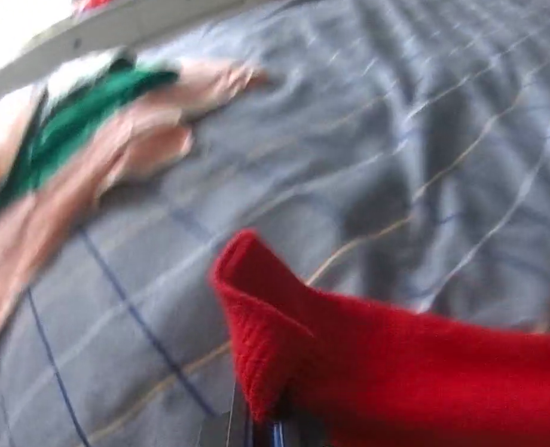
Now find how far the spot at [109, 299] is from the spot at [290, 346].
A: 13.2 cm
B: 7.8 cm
A: 13.2 cm
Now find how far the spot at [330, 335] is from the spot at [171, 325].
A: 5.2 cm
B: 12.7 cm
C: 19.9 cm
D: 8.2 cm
D: 8.2 cm
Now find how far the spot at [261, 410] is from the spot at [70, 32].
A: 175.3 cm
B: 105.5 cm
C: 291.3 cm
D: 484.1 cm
A: 175.3 cm
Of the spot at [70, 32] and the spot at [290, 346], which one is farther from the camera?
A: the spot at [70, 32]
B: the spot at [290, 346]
A: the spot at [70, 32]
